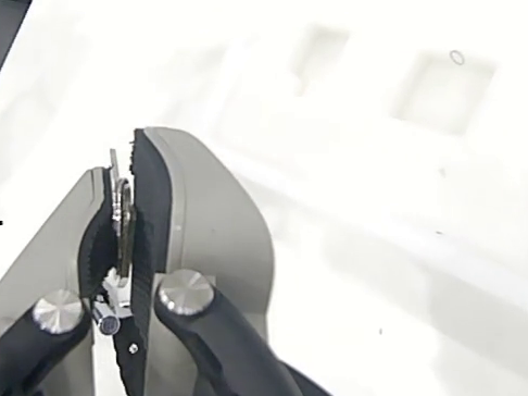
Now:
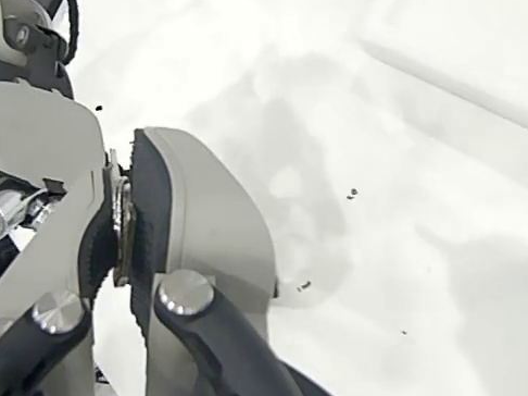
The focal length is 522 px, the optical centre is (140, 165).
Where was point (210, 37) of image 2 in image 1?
[89, 152]
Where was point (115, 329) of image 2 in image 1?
out of view
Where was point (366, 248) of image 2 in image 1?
hidden
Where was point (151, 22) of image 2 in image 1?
[42, 140]
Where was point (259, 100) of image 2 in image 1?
hidden
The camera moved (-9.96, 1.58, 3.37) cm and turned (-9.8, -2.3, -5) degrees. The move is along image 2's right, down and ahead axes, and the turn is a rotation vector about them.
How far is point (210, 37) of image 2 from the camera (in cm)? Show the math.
In image 1: (89, 152)
Lens distortion: small
Without the rotation = (89, 152) rotated by (9.8, 2.3, 5) degrees = (115, 58)
Disparity in x = 115 − 210 = -95 px
Pixels from centre = 115 − 140 = -25 px
Depth = (focal length × move right − pixels from centre × move ahead) / disparity = (522 × (-9.96) − (-25) × 3.37) / (-95) = (-5199.12 − (-84.25)) / (-95) = -5114.87 / (-95) = 53.8 cm
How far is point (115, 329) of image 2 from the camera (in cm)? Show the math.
In image 1: out of view, so can't triangulate
Depth by eye ≈ 53.5 cm
